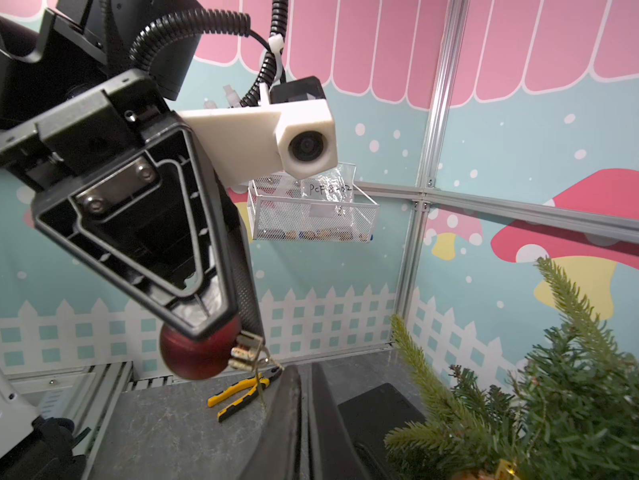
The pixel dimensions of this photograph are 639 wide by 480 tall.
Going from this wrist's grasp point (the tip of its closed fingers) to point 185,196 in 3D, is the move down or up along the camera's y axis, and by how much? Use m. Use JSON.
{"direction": "up", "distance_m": 0.064}

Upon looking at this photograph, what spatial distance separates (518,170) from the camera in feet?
1.859

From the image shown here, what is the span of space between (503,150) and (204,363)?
69.9 centimetres

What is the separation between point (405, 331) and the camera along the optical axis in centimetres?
25.4

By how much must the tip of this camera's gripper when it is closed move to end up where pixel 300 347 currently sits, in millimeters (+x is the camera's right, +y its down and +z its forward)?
(-53, 235, 669)

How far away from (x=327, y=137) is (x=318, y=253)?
1.874 ft

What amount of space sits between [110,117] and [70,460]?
0.413 m

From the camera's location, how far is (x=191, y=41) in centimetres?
15.9

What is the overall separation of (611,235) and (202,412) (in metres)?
0.733

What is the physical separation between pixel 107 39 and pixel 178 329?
0.157m

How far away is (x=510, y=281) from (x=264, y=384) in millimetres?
557

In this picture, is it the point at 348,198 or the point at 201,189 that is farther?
the point at 348,198

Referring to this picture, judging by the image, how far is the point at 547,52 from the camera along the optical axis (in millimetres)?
522

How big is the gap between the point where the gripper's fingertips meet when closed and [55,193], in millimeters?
117

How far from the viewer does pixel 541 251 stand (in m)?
0.531

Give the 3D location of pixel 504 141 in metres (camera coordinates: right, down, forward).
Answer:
(0.395, -0.197, 0.593)

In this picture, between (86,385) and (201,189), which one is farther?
(86,385)

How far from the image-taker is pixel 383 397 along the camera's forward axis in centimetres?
52.9

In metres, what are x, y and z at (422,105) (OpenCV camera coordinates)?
(0.273, -0.336, 0.725)

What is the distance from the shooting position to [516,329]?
57.2cm

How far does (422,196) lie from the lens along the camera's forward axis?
0.755 m

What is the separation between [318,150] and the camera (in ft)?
0.504

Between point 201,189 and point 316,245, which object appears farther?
point 316,245

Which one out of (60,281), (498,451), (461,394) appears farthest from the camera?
(60,281)

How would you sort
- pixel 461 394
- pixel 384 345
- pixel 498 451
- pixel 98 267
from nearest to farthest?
pixel 98 267 → pixel 498 451 → pixel 461 394 → pixel 384 345

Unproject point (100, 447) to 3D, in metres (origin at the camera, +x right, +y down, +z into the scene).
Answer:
(-0.356, 0.313, 0.423)

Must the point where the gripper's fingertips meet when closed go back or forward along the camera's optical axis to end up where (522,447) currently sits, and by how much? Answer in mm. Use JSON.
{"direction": "forward", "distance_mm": 58}
